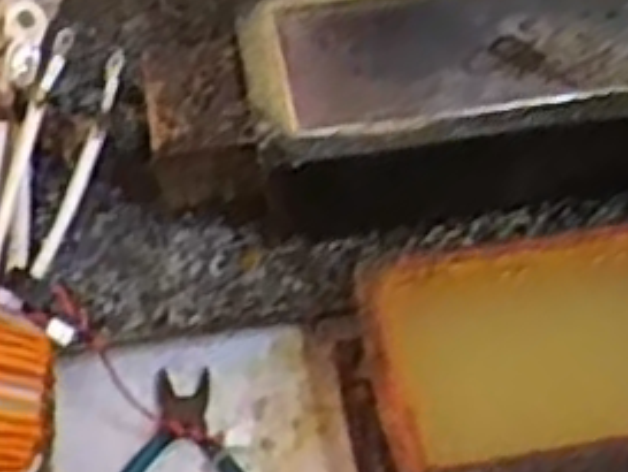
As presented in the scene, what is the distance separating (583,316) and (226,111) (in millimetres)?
235

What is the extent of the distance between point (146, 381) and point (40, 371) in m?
0.076

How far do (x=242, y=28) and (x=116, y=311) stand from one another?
0.185 meters

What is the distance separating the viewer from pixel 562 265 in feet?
2.361

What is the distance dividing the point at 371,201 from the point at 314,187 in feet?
0.132

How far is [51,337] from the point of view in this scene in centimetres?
67.9

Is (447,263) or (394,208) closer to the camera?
(447,263)

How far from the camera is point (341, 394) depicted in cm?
72.6

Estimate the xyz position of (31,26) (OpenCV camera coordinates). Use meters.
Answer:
(-0.162, -0.120, 0.760)

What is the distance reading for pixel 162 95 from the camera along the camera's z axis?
0.781 meters

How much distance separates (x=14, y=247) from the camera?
0.725 meters

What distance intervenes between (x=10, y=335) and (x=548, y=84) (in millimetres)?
337

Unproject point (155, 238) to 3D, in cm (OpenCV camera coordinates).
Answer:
(-9.5, 0.1, 79.4)

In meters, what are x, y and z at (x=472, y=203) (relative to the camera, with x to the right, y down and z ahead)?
(0.098, -0.020, 0.806)

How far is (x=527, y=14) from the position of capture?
794 millimetres

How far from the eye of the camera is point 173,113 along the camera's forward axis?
765 millimetres

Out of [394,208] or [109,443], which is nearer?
[109,443]

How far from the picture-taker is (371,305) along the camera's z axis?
678 mm

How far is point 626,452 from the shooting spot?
62.5cm
